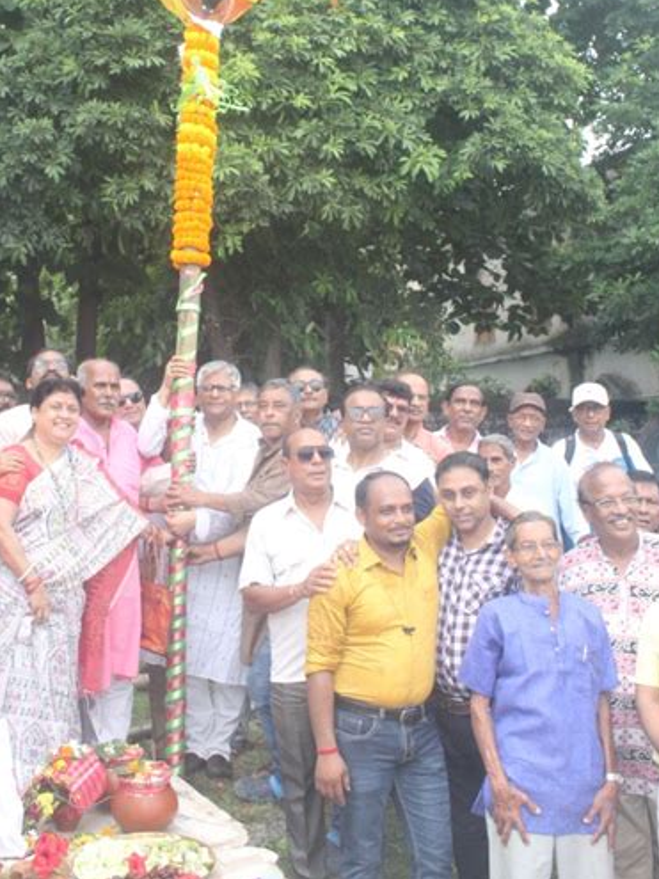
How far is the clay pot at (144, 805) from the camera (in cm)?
301.6
